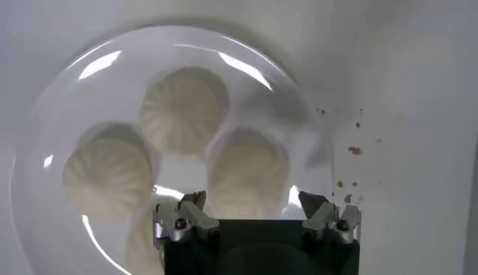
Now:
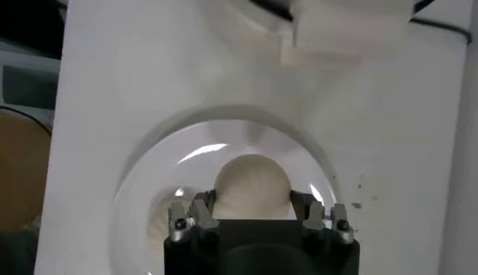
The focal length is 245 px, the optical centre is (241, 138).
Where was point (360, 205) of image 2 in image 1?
[358, 151]
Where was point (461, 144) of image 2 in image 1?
out of view
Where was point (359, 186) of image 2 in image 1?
[357, 125]
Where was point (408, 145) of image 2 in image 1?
[422, 69]
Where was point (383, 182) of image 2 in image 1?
[390, 120]
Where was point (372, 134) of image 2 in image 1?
[372, 54]
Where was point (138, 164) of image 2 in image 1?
[48, 91]
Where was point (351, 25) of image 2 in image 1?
out of view
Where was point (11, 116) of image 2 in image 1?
out of view
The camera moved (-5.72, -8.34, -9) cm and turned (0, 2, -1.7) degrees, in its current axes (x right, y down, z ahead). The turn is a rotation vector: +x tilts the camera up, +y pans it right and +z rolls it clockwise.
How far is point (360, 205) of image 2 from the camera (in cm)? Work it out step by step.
Same point in image 1: (358, 151)
Lens distortion: small
Without the rotation = (358, 151) rotated by (0, -2, 1.7) degrees = (347, 154)
Disparity in y = 154 - 205 = -51 px
Pixels from centre = 154 - 138 = 16 px
Depth = (focal length · move down - pixels from centre · move ahead) / disparity = (245 · (-8.34) - 16 · (-9)) / (-51) = (-2043.3 - (-144)) / (-51) = -1899.3 / (-51) = 37.2 cm
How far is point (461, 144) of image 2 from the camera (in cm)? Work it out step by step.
Same point in image 1: out of view, so can't triangulate
Depth ≈ 38.3 cm
